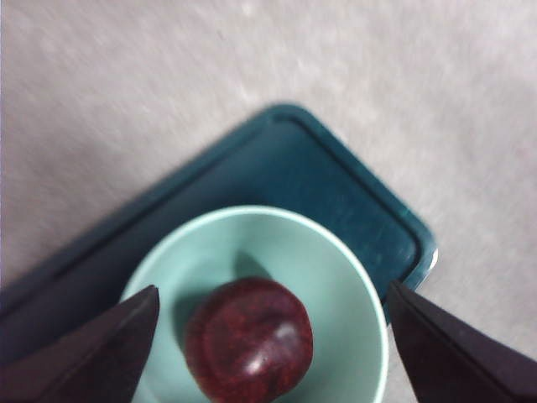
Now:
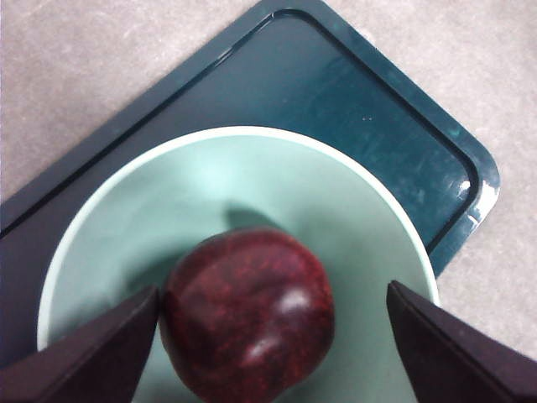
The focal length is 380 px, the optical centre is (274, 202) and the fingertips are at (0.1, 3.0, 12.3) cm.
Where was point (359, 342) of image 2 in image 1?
[330, 369]
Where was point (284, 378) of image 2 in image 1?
[278, 385]
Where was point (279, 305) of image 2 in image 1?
[277, 332]
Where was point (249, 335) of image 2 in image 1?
[257, 352]
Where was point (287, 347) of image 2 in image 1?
[281, 362]
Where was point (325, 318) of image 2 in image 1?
[307, 344]
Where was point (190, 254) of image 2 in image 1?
[216, 297]
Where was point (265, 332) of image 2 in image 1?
[267, 351]
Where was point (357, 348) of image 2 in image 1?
[328, 373]
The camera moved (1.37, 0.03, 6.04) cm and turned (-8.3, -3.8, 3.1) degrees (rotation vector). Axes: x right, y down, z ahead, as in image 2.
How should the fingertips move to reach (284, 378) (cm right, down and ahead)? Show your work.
In image 1: (278, 385)
Lens distortion: small
Corrected for the turn = (278, 385) rotated by (8.3, 3.8, -3.1) degrees = (310, 321)
Disparity in y = 321 - 378 = -57 px
Pixels from centre = 321 - 202 = 119 px
Depth = (focal length * move down - pixels from centre * move ahead) / disparity = (380 * 0.03 - 119 * 6.04) / (-57) = (11.4 - 718.76) / (-57) = -707.36 / (-57) = 12.4 cm
Right of the camera = (x - centre x) * depth / focal length = (284 - 274) * 12.4 / 380 = 0.3 cm
Down from the camera = (y - centre y) * depth / focal length = (378 - 202) * 12.4 / 380 = 5.7 cm
From the fingertips = (right, down, depth) - fingertips = (0.3, 5.7, 12.4) - (0.1, 3.0, 12.3) = (0.2, 2.7, 0.1) cm
Between the fingers? no
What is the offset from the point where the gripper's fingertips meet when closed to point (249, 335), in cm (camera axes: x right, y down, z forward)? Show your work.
In image 1: (257, 352)
Lens distortion: small
Corrected for the turn = (257, 352) rotated by (8.3, 3.8, -3.1) degrees = (289, 291)
Disparity in y = 291 - 335 = -44 px
Pixels from centre = 291 - 202 = 89 px
Depth = (focal length * move down - pixels from centre * move ahead) / disparity = (380 * 0.03 - 89 * 6.04) / (-44) = (11.4 - 537.56) / (-44) = -526.16 / (-44) = 12.0 cm
Right of the camera = (x - centre x) * depth / focal length = (249 - 274) * 12.0 / 380 = -0.8 cm
Down from the camera = (y - centre y) * depth / focal length = (335 - 202) * 12.0 / 380 = 4.2 cm
From the fingertips = (right, down, depth) - fingertips = (-0.8, 4.2, 12.0) - (0.1, 3.0, 12.3) = (-0.9, 1.2, -0.3) cm
Between the fingers? maybe
